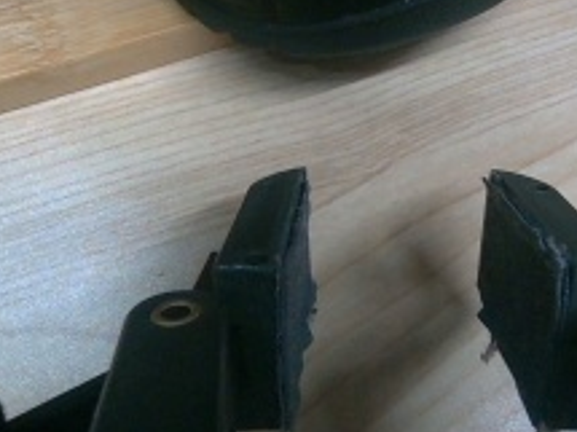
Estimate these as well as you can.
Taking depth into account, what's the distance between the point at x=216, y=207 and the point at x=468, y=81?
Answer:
Around 0.065 m, point to point.
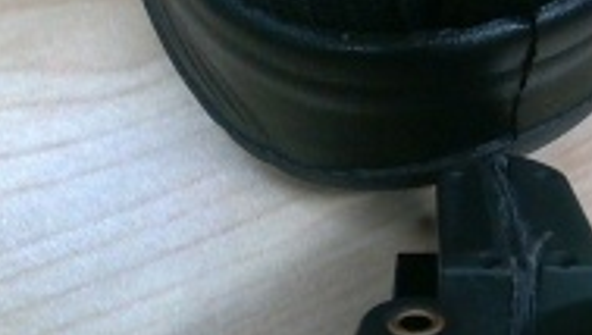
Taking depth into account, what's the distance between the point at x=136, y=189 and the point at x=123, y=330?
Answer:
Around 0.024 m, point to point.
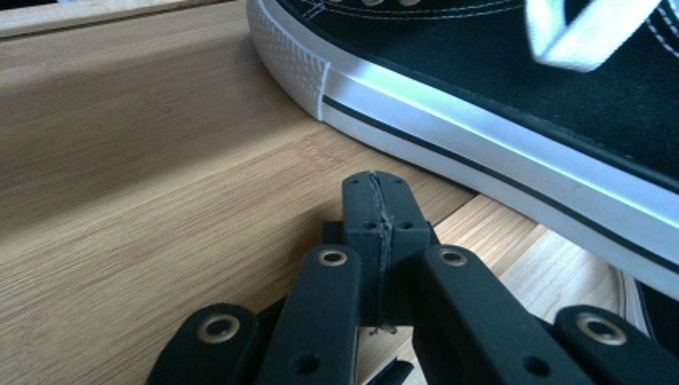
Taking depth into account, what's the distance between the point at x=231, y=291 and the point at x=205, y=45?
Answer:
Around 0.134 m, point to point.
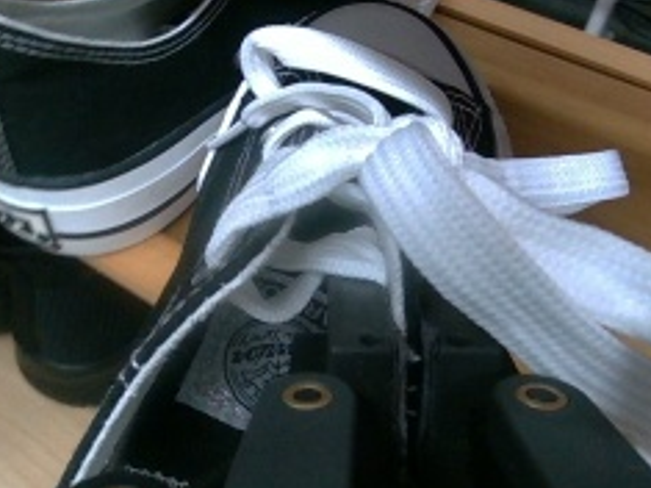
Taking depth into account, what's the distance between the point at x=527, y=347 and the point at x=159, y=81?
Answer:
Around 0.138 m, point to point.
